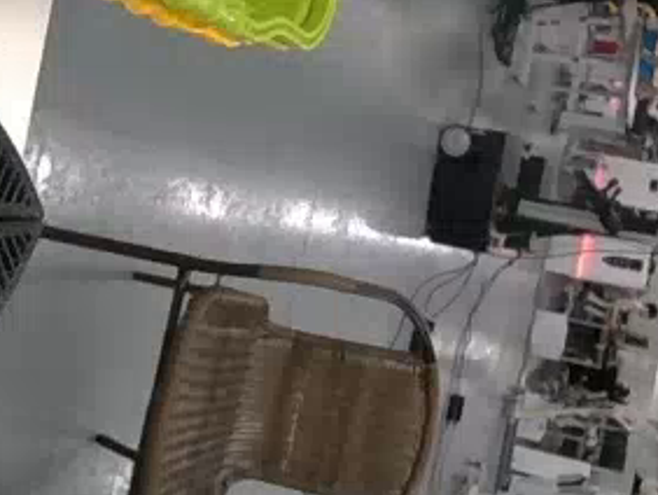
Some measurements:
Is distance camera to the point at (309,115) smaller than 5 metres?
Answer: yes
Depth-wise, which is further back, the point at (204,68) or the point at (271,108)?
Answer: the point at (271,108)
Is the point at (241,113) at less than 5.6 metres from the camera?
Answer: yes
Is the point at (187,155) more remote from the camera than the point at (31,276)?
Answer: yes
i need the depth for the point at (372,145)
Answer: 3.57 metres
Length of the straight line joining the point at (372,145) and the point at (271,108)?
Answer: 1.00 metres
